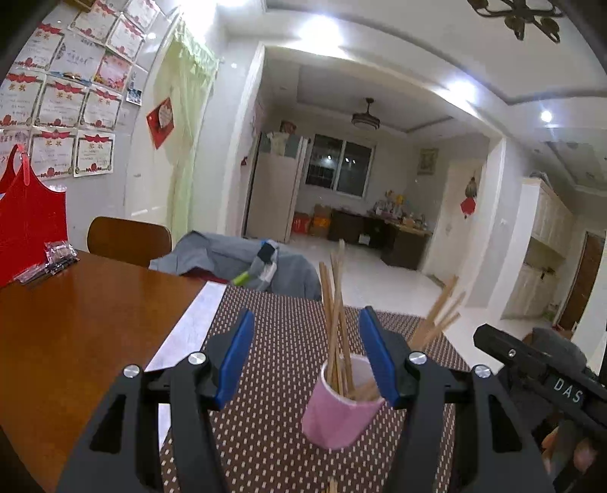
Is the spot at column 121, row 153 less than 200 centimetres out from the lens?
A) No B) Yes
B
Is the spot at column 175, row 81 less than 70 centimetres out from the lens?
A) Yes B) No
B
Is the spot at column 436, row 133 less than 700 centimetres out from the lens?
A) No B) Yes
B
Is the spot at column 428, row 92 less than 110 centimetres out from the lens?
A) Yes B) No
B
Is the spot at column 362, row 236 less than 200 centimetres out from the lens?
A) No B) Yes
A
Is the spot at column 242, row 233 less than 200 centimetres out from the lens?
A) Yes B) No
B
